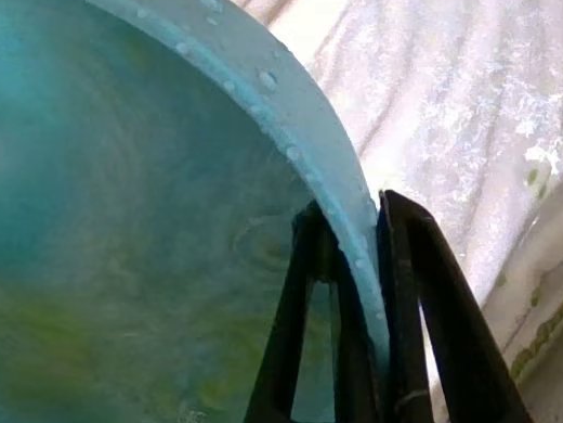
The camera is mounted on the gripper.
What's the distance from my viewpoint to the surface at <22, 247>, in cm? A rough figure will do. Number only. 17
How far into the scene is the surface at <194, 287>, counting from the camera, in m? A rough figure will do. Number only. 0.17
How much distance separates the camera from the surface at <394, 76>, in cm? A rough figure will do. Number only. 35
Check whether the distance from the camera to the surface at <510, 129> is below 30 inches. yep
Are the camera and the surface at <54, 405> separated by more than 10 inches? nope
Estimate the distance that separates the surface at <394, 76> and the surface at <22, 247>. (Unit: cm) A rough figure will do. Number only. 23
